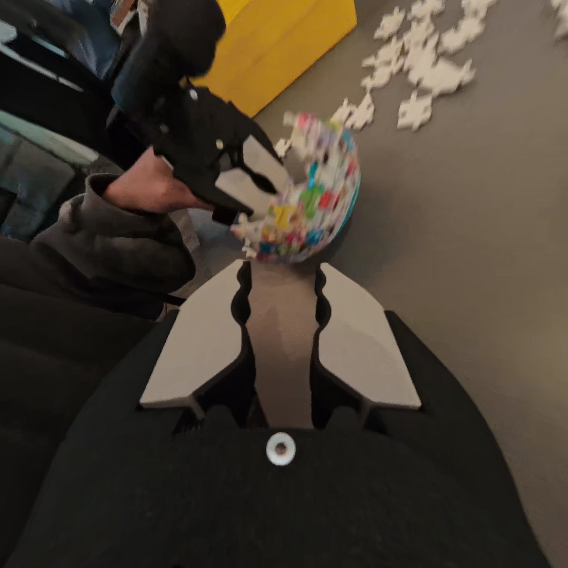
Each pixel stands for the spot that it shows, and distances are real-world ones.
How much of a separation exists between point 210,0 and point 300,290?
0.195 meters

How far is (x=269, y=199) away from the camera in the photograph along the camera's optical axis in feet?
0.738

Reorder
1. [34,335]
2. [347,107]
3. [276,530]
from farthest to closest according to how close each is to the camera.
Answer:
[347,107]
[34,335]
[276,530]

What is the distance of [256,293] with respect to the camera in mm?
263

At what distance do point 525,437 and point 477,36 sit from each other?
32.2 centimetres

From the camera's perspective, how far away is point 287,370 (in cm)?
21.4

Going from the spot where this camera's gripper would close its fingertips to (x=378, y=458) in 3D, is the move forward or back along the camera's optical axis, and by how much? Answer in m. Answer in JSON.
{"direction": "back", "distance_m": 0.095}

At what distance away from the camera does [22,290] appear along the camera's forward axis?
25.0 centimetres

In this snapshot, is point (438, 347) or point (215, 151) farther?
point (215, 151)

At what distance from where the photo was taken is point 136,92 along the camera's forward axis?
0.528ft

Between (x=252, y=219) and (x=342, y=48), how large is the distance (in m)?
0.284

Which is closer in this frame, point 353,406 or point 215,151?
point 353,406

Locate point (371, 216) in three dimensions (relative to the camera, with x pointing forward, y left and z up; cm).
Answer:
(21.7, -8.0, 6.1)

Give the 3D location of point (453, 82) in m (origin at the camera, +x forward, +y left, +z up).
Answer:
(0.211, -0.150, 0.178)

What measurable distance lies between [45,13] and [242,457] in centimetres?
198.1

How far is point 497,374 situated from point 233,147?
0.854 feet

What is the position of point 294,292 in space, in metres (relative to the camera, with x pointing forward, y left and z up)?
(0.236, -0.011, -0.008)

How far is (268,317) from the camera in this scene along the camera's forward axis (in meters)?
0.244

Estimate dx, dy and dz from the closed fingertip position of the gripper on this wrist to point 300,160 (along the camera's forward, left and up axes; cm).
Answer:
(14.4, -2.0, 13.9)

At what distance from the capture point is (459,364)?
0.152 metres

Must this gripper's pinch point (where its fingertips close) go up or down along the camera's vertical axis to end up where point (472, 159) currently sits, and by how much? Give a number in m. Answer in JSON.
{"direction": "up", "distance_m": 0.087}

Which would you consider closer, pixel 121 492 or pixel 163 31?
pixel 121 492

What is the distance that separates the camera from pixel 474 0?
0.225m

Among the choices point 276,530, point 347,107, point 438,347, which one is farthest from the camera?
point 347,107

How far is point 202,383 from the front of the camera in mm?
65

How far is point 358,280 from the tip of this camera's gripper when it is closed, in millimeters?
90

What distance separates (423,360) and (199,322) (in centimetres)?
7.5
